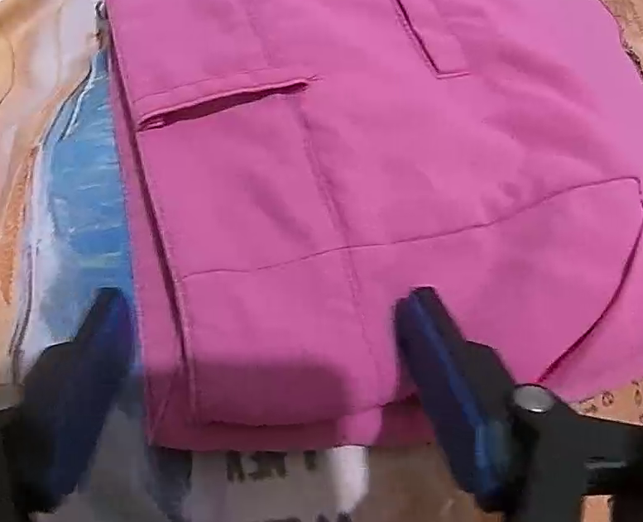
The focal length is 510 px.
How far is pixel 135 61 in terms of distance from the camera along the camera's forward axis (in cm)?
13.3

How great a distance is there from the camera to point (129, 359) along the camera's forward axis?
11.3 cm

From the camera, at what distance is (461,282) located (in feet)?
0.40

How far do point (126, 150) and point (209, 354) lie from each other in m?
0.07

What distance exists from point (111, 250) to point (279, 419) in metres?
0.07

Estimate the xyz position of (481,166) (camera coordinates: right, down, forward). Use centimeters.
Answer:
(4.4, -2.4, 13.4)

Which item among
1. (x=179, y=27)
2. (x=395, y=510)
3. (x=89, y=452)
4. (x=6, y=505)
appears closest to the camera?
(x=6, y=505)

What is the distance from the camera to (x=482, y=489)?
74 millimetres

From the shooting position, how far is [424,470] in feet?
0.39

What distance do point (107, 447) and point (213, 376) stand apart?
37mm

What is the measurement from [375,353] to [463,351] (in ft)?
0.08

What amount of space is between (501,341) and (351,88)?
3.09 inches

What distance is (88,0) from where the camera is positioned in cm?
20.8

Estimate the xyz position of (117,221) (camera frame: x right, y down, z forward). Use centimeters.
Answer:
(-5.8, -1.0, 13.7)

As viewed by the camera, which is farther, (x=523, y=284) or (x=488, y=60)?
(x=488, y=60)

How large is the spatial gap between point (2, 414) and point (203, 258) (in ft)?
0.19

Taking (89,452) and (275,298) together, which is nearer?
(89,452)

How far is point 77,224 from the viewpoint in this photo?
0.14m

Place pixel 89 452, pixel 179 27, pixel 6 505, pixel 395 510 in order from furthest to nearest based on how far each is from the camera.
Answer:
pixel 179 27 > pixel 395 510 > pixel 89 452 > pixel 6 505

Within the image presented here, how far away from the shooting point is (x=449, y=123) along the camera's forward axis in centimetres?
13.7

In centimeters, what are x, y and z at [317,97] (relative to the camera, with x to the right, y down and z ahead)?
(-0.1, -4.4, 13.3)

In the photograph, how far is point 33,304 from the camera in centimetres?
13.1

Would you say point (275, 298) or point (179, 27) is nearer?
point (275, 298)
